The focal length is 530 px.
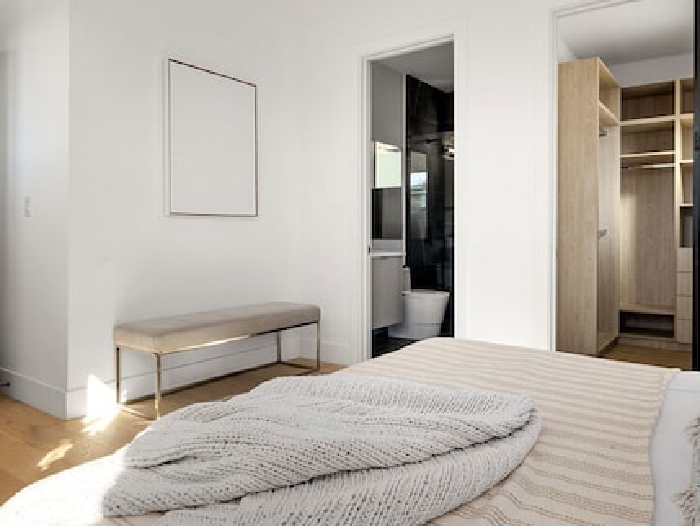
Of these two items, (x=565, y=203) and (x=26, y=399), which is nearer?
(x=26, y=399)

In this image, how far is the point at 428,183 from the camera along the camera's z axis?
17.4 feet

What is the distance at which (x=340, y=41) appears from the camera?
157 inches

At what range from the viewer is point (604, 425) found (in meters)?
1.25

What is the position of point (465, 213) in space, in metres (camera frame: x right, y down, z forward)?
(0.77, -0.33, 3.42)

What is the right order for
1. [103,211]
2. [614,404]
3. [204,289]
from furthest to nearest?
[204,289] > [103,211] > [614,404]

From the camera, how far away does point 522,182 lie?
317 centimetres

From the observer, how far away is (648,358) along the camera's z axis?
4189mm

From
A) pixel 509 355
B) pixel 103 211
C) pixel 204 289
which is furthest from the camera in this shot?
pixel 204 289

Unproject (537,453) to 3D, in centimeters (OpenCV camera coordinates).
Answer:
(40, 40, 111)

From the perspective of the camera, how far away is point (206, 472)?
921 mm

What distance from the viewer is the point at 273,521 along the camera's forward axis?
78cm

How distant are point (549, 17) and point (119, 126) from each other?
2602 millimetres

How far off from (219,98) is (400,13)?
140 centimetres

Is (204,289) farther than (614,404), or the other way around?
(204,289)

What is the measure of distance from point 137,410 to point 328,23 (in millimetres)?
3013

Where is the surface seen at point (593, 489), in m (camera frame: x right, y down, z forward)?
(0.44, 0.41, 0.95)

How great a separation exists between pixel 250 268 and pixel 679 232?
3.73 metres

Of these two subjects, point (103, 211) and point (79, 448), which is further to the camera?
point (103, 211)

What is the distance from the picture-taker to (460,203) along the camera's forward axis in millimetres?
3438

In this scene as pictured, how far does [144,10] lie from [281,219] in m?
1.66

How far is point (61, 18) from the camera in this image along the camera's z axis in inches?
116

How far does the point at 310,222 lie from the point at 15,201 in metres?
1.92
